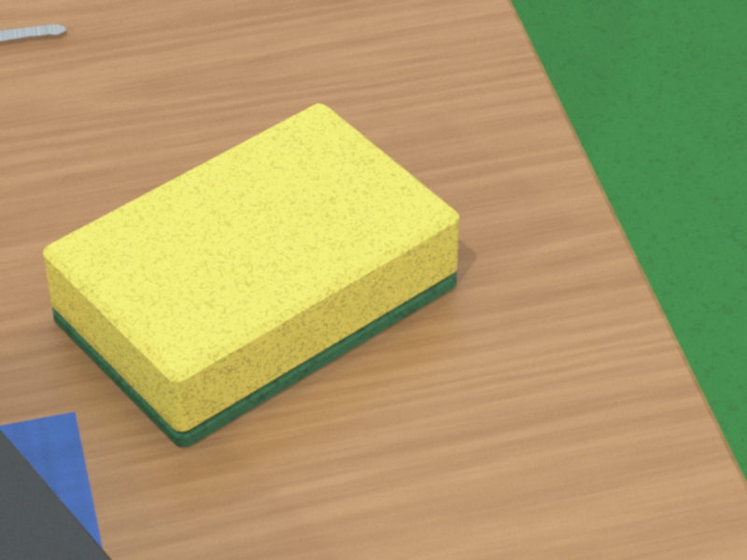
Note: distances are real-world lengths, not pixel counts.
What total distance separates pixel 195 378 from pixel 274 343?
28mm

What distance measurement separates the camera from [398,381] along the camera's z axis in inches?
24.97

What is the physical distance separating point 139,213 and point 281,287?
0.053 meters

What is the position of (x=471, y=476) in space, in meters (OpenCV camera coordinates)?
(0.028, 0.056, 0.609)

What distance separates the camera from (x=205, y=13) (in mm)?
756

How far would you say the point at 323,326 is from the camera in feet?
2.051

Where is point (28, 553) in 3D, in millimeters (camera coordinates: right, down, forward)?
(-85, 67, 529)

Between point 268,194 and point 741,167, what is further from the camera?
point 741,167

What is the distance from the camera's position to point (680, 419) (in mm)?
624

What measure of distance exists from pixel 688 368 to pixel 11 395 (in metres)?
0.200

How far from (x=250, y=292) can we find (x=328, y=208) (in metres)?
0.041

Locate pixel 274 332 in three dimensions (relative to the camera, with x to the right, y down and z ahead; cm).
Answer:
(-2.8, 1.5, 61.1)

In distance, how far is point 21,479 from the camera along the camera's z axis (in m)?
0.546

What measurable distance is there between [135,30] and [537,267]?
177 mm

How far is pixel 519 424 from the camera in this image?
623 millimetres

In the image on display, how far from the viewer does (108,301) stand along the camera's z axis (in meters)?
0.614

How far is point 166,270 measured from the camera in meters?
0.623

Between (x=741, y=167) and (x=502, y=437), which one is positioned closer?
(x=502, y=437)

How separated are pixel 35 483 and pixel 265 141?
0.522 feet

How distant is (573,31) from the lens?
187.0 cm
